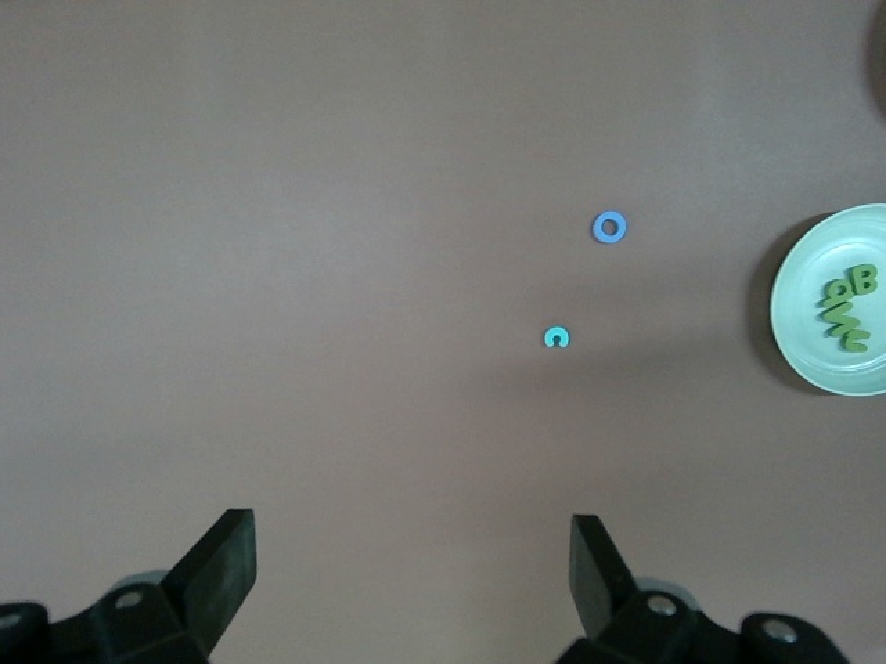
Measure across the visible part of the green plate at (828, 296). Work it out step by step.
Real size ≈ 18.1 cm
Edge pixels: (828, 217), (828, 390)
Size in pixels = 390 - 217 = 173 px
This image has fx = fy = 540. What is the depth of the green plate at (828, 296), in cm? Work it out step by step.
Distance = focal length * real size / size in pixels = 540 * 18.1 / 173 = 56.5 cm
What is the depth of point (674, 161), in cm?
55.5
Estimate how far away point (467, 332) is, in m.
0.583
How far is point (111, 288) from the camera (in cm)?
58.1
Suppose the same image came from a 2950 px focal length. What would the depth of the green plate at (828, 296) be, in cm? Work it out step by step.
Distance = focal length * real size / size in pixels = 2950 * 18.1 / 173 = 308.6 cm
